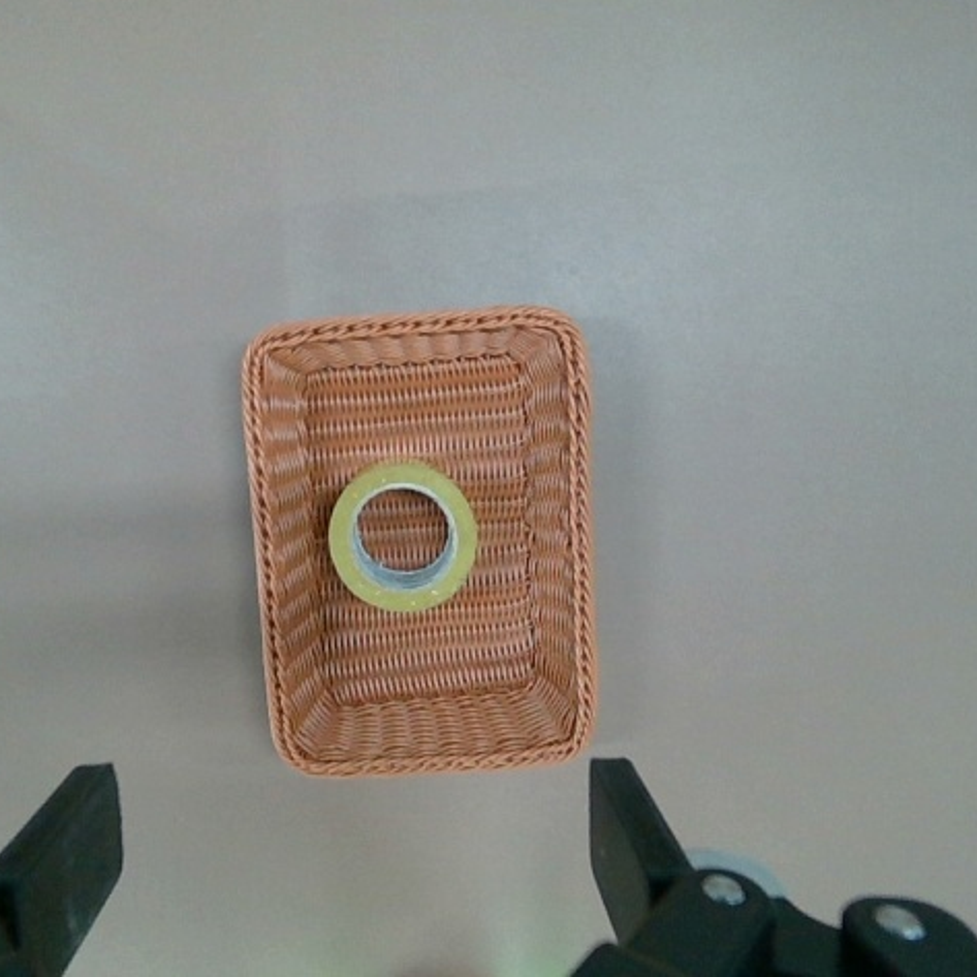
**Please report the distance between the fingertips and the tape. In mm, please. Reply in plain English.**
Around 434 mm, I'd say.

